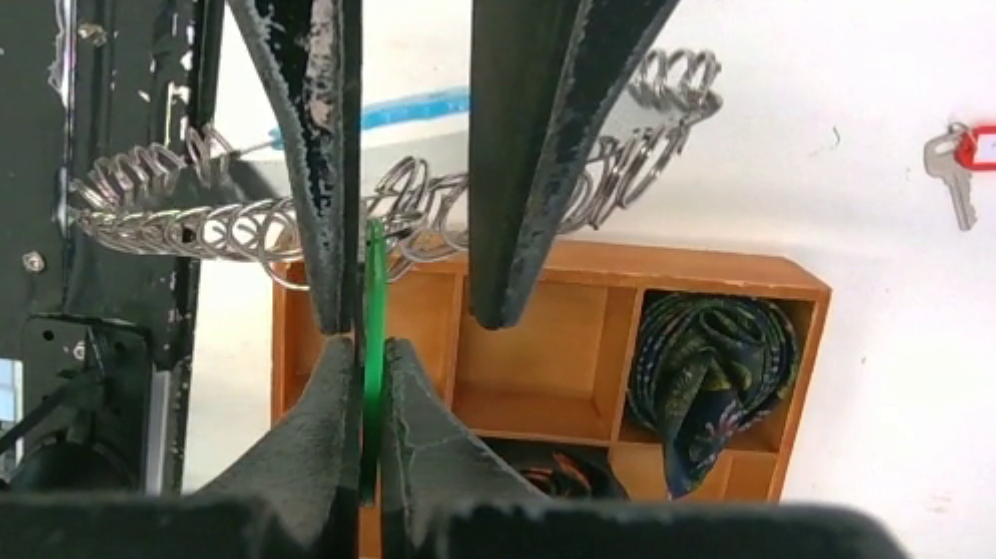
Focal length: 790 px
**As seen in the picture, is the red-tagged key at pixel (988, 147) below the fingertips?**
No

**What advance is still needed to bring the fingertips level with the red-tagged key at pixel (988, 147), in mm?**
202 mm

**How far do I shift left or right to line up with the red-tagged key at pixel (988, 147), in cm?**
Right by 29.9 cm

